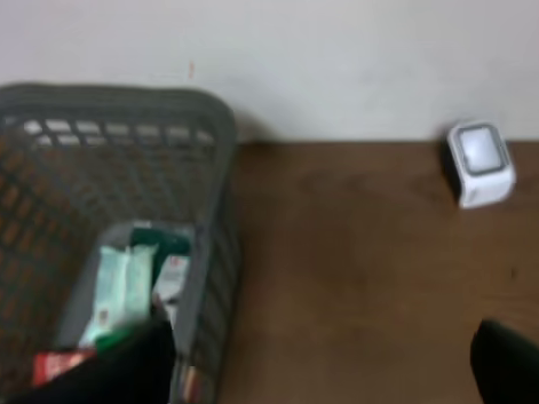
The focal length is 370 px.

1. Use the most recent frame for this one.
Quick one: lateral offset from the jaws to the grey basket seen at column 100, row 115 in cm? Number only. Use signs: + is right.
-24.2
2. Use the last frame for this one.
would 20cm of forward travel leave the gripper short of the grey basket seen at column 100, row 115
yes
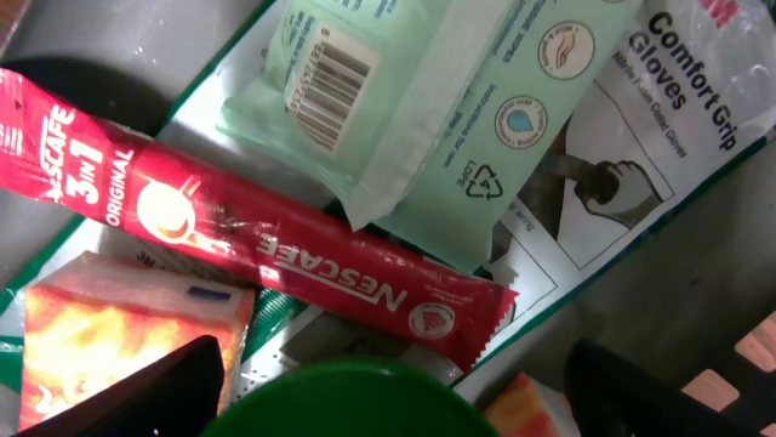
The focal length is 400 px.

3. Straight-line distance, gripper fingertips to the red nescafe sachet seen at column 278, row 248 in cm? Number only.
4.5
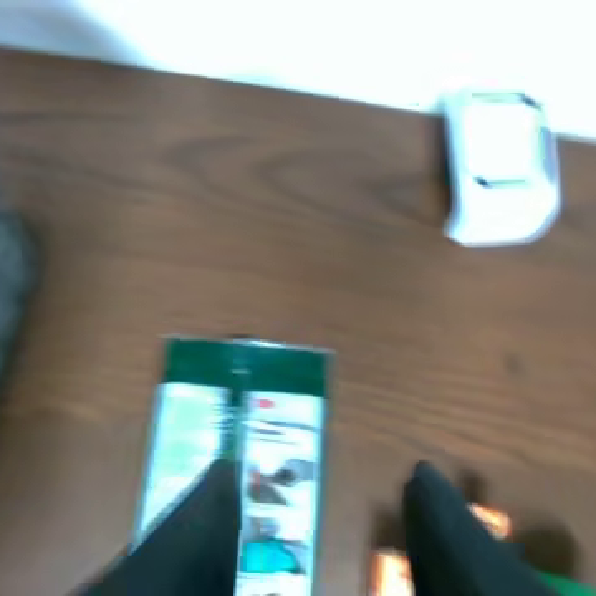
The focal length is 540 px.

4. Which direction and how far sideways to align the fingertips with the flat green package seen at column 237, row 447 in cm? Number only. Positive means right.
-6.2
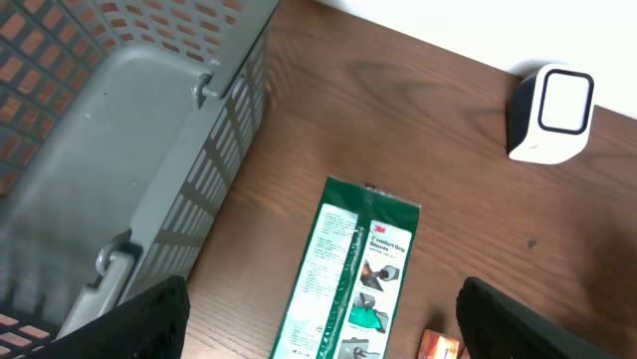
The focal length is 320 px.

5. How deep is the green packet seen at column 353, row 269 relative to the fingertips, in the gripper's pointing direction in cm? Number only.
25.6
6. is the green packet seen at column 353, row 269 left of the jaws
no
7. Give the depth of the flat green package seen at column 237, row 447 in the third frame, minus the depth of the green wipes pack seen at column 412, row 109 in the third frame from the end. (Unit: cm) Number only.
32.0
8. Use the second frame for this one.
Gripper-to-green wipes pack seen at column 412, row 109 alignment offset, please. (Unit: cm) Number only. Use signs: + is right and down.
(0.6, -5.3)
